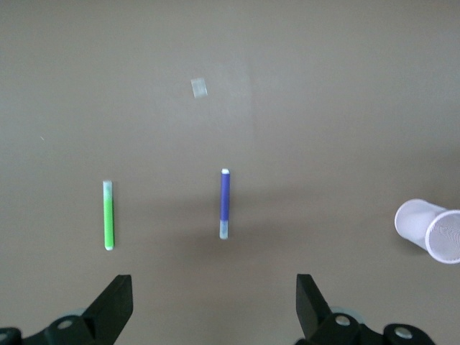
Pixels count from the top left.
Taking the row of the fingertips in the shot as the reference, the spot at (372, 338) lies below it.
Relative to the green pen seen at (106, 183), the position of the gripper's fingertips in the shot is lower.
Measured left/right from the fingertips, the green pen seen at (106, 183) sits 8.9 inches left.
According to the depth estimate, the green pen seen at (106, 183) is 20.4 inches from the camera.
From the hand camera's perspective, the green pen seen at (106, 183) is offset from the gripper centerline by 0.6 inches up.
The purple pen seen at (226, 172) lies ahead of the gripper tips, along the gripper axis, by 14.1 inches.
